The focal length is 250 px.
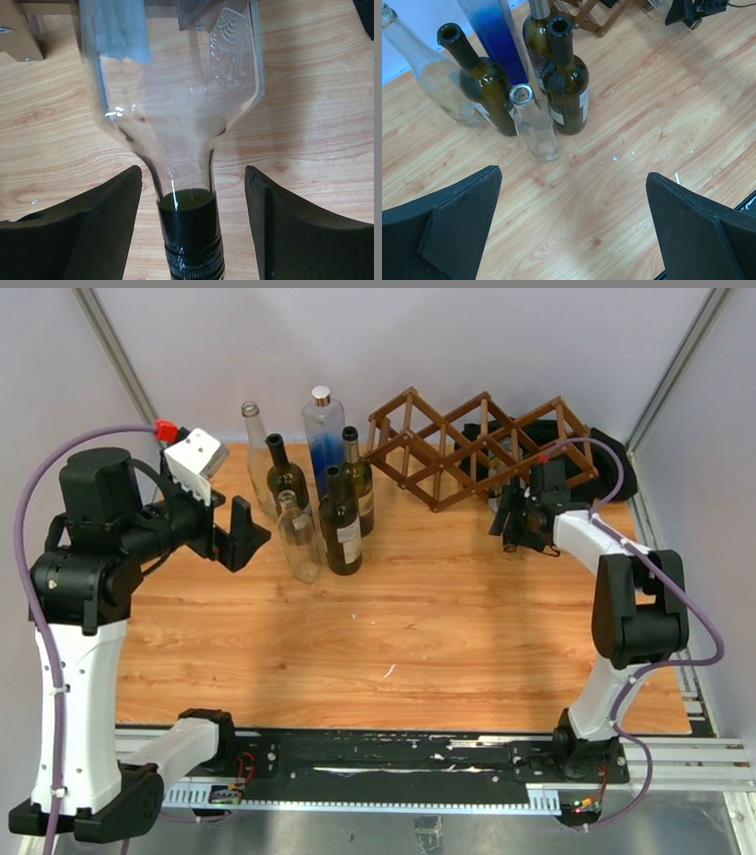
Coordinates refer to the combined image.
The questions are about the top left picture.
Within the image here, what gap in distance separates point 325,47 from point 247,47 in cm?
8.1

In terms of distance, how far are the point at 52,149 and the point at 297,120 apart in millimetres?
225

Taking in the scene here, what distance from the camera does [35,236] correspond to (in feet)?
0.187

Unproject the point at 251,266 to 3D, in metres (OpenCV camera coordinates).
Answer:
(0.055, 0.107, 0.209)

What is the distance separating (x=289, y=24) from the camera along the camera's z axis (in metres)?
0.153

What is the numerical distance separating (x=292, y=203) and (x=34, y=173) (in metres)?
0.269

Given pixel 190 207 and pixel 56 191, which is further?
pixel 56 191

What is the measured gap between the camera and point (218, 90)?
9.7 centimetres

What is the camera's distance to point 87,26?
92mm

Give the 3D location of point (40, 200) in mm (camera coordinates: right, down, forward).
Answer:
(-157, 65, 279)

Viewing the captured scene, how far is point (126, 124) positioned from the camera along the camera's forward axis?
99mm

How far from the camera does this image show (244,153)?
7.30 inches

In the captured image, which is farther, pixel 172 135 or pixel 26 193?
pixel 26 193

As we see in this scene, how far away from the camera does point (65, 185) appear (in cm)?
25.9

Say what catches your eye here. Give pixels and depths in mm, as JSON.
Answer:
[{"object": "dark cap", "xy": [192, 251], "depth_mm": 113}, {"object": "wine bottle", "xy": [173, 87], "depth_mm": 94}]

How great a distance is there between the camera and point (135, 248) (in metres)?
0.249

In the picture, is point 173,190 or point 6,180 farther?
point 6,180

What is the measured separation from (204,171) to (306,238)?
2.27 inches
